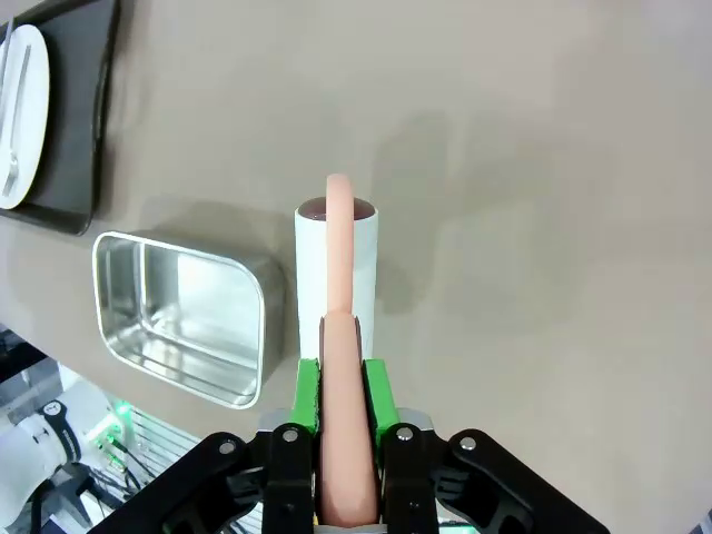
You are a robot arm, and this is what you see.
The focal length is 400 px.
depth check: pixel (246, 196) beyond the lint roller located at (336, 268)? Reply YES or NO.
YES
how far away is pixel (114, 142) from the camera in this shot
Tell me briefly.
About 34.0cm from the camera.
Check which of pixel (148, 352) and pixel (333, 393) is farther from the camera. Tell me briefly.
Farther: pixel (148, 352)
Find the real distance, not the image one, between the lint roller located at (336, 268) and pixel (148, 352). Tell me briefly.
27.5cm
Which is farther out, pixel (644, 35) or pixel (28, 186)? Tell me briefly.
pixel (28, 186)
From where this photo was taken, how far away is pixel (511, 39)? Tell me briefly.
Estimated at 22.9cm.
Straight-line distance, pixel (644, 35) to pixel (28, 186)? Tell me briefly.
Around 63.1cm, point to point.
